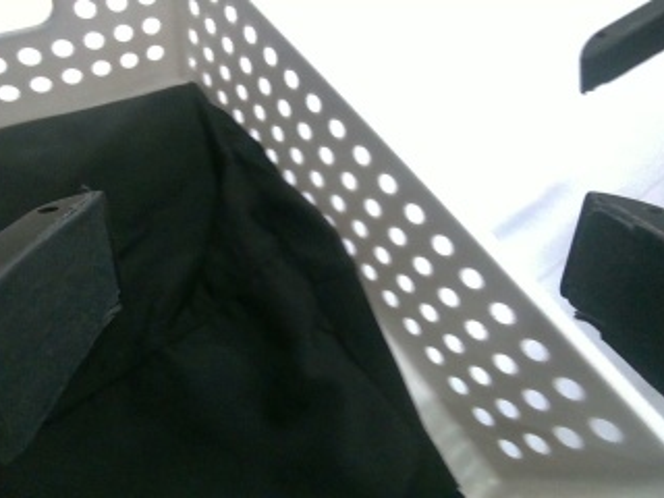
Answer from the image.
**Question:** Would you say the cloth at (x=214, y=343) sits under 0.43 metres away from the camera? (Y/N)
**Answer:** Y

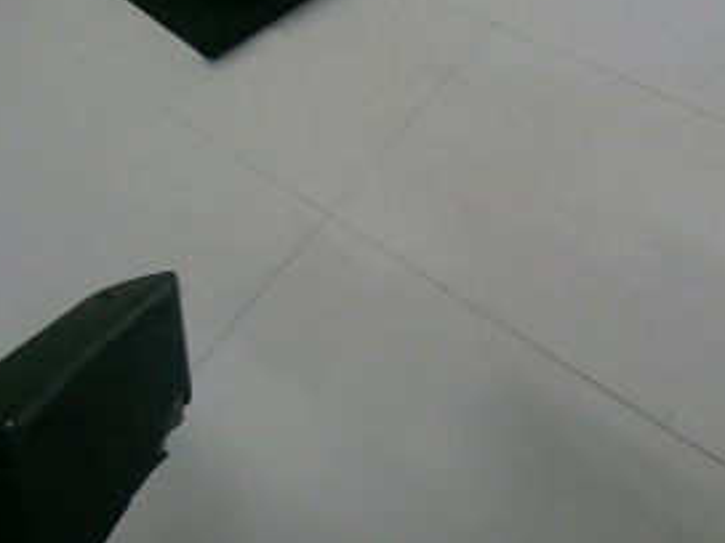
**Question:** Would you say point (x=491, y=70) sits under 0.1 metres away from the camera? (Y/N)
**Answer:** N

